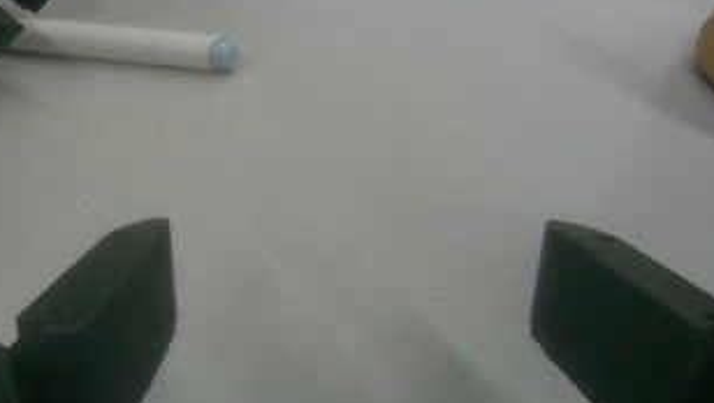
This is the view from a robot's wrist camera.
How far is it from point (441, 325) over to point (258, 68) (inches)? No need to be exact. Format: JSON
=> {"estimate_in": 5}
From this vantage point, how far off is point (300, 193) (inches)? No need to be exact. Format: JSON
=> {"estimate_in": 6}
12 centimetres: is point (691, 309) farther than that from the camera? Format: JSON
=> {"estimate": false}
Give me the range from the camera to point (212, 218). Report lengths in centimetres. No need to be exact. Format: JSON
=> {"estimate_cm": 15}
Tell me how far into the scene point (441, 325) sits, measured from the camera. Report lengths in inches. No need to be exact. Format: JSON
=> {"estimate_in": 5}
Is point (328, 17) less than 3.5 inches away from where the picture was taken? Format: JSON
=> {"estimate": false}
